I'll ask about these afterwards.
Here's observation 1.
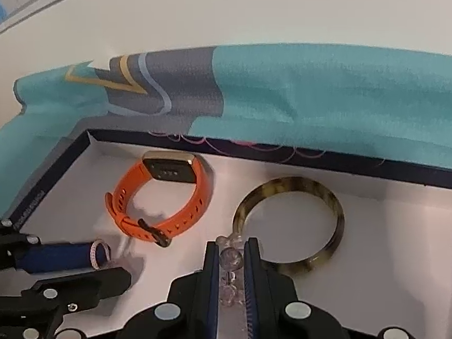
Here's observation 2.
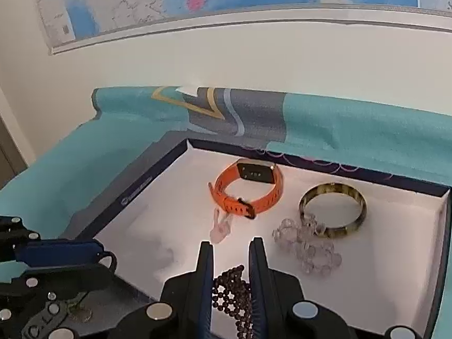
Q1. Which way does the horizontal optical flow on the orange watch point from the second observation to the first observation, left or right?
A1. Left.

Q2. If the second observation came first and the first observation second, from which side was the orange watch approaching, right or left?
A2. Right.

